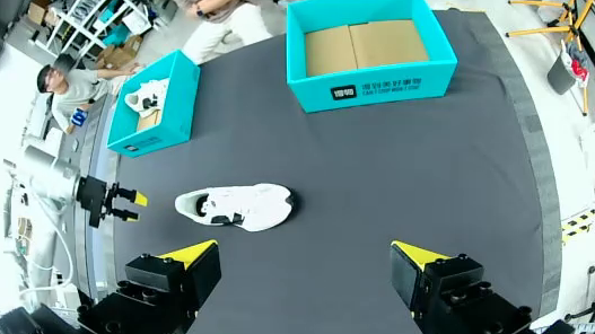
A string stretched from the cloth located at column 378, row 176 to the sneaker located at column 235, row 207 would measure 33.2 centimeters.
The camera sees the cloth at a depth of 51.7 centimeters.
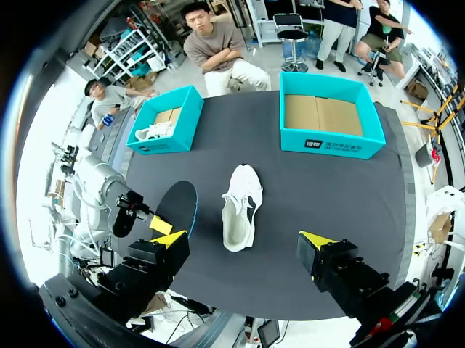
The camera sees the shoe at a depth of 40.4 centimeters.
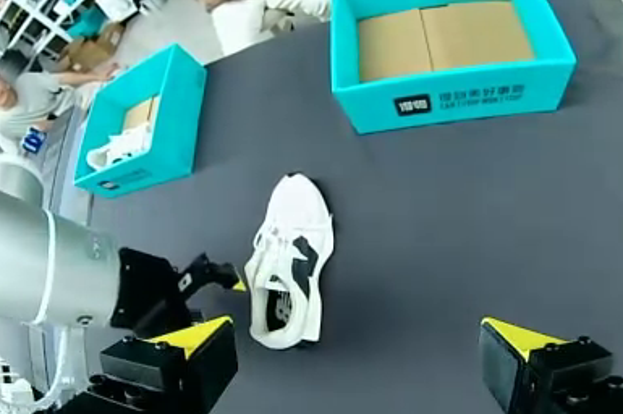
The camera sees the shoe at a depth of 49.7 centimeters.
